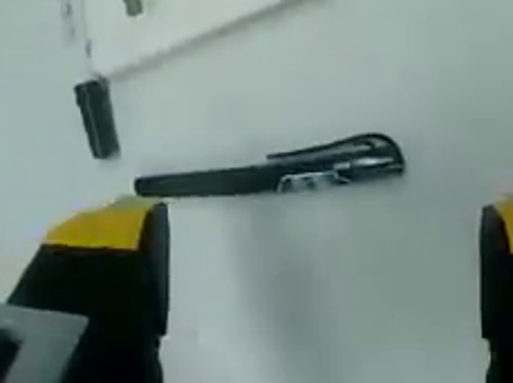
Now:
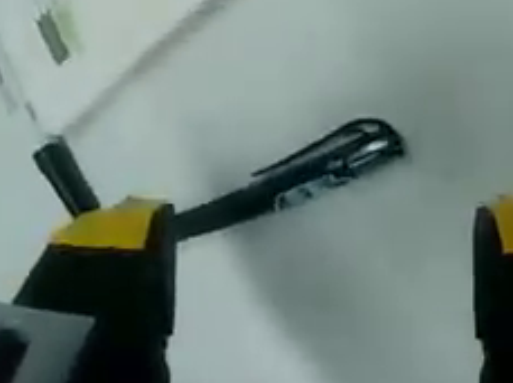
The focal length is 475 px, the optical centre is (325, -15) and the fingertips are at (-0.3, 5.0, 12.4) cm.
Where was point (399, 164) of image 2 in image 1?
[397, 180]
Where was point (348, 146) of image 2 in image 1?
[356, 154]
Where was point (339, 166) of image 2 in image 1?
[345, 168]
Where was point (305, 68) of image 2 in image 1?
[341, 81]
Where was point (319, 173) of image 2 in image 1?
[326, 168]
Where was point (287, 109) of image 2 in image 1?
[316, 110]
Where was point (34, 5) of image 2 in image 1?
out of view
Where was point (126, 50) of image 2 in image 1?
[193, 23]
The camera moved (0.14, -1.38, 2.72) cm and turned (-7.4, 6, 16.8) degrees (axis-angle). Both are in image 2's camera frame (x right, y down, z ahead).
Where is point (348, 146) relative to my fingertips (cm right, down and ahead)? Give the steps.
In image 1: (356, 154)
Lens distortion: small
With the camera's turn undone = (356, 154) rotated by (7.4, -6, -16.8) degrees = (344, 79)
Parallax in y = 79 - 146 = -67 px
Pixels from centre = 79 - (-15) = 94 px
Depth = (focal length * move down - pixels from centre * move ahead) / parallax = (475 * (-1.38) - 94 * 2.72) / (-67) = (-655.5 - 255.68) / (-67) = -911.18 / (-67) = 13.6 cm
Right of the camera: about 0.7 cm
Down from the camera: about 4.8 cm
Offset = (right, down, depth) - fingertips = (0.7, 4.8, 13.6) - (-0.3, 5.0, 12.4) = (1.0, -0.2, 1.2) cm
Would the fingertips close on that exact spot? maybe
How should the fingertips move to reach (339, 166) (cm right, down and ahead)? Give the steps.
In image 1: (345, 168)
Lens distortion: small
With the camera's turn undone = (345, 168) rotated by (7.4, -6, -16.8) degrees = (337, 95)
Parallax in y = 95 - 166 = -71 px
Pixels from centre = 95 - (-15) = 110 px
Depth = (focal length * move down - pixels from centre * move ahead) / parallax = (475 * (-1.38) - 110 * 2.72) / (-71) = (-655.5 - 299.2) / (-71) = -954.7 / (-71) = 13.4 cm
Right of the camera: about 0.4 cm
Down from the camera: about 5.4 cm
Offset = (right, down, depth) - fingertips = (0.4, 5.4, 13.4) - (-0.3, 5.0, 12.4) = (0.7, 0.4, 1.0) cm
Would the fingertips close on that exact spot? maybe
